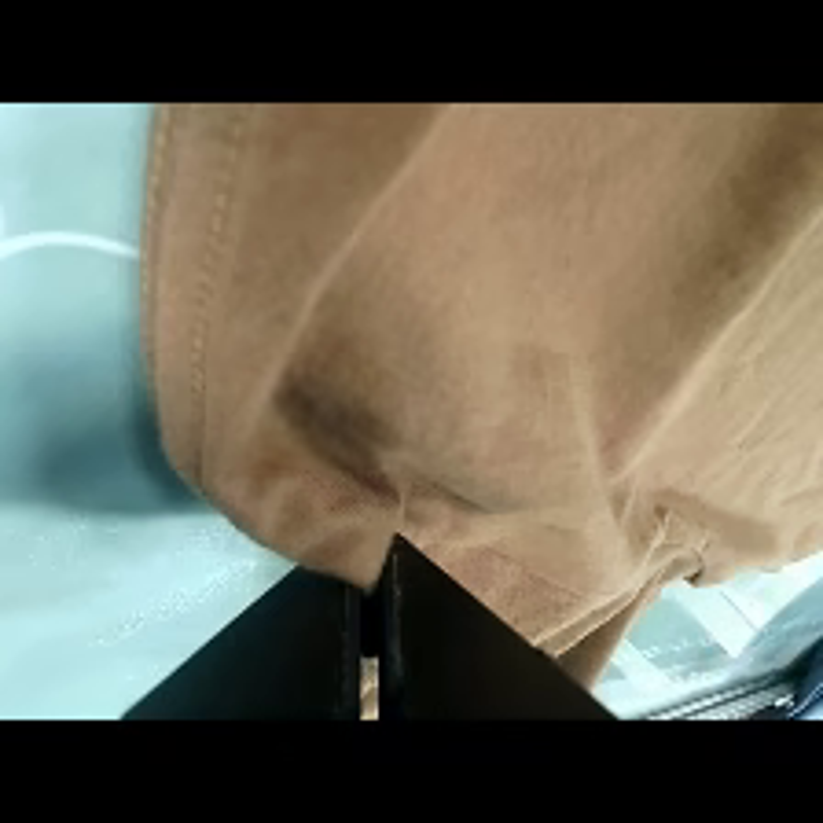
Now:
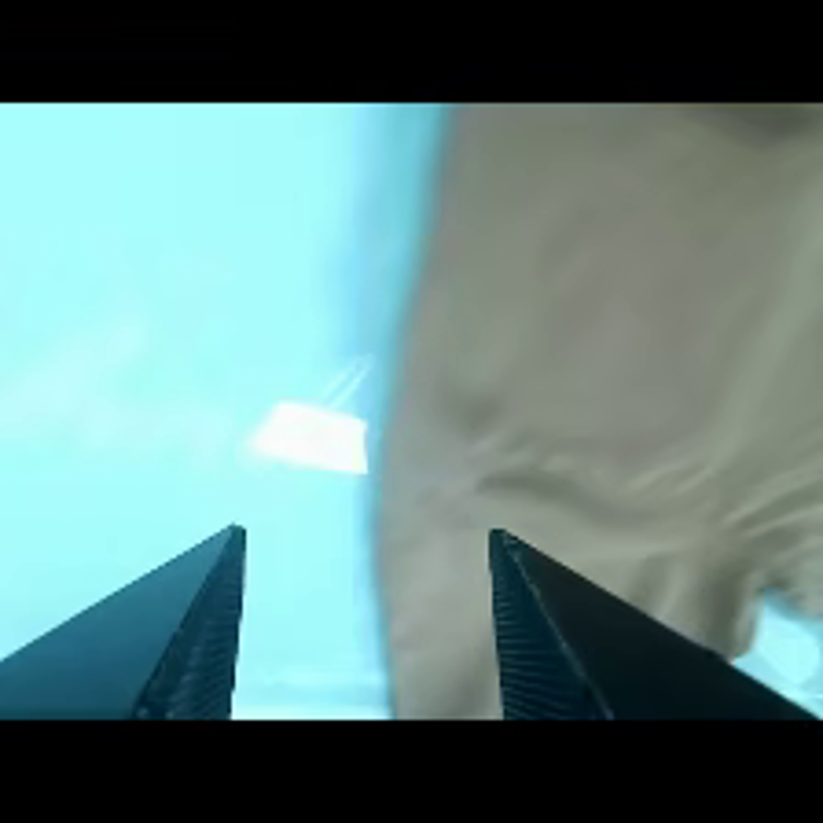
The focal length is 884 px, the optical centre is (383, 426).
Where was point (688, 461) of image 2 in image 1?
[734, 338]
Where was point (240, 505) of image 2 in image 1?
out of view
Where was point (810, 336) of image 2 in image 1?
out of view
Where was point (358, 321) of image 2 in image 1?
out of view
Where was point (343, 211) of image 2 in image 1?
out of view
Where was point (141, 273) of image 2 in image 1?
out of view
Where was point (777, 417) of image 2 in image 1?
out of view
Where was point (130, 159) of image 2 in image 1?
out of view
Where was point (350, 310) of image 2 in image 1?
out of view
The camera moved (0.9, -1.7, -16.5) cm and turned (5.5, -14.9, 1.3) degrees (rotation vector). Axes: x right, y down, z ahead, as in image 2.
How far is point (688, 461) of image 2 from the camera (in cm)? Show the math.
Match in image 1: (734, 338)
Lens distortion: small
With the camera's turn undone = (734, 338) rotated by (-5.5, 14.9, -1.3) degrees = (1034, 405)
Disparity in x = 1034 − 688 = 346 px
Pixels from centre = 1034 − 383 = 651 px
Depth = (focal length × move right − pixels from centre × move ahead) ÷ disparity = (884 × 0.9 − 651 × (-16.5)) ÷ 346 = (795.6 − (-10741.5)) ÷ 346 = 11537.1 ÷ 346 = 33.3 cm
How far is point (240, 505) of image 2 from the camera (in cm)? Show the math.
Match in image 1: out of view, so can't triangulate
Estimated depth ≈ 27.2 cm
